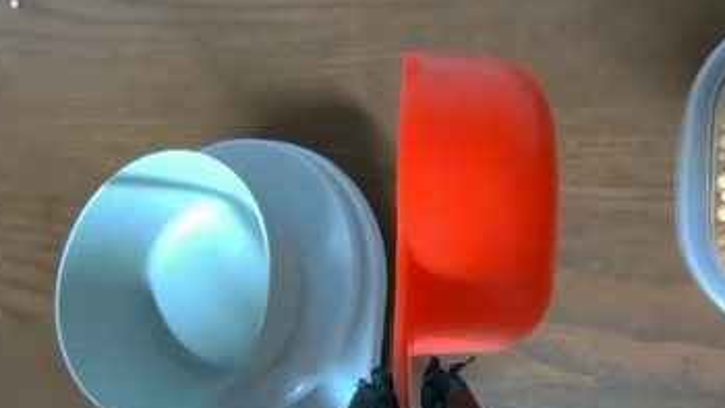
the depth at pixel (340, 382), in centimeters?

32 cm

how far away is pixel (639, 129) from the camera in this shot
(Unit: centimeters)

30 cm

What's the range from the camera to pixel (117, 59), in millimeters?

462 mm

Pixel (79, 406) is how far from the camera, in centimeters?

41 cm

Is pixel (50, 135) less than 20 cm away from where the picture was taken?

No

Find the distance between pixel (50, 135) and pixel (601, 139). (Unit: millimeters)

368 mm

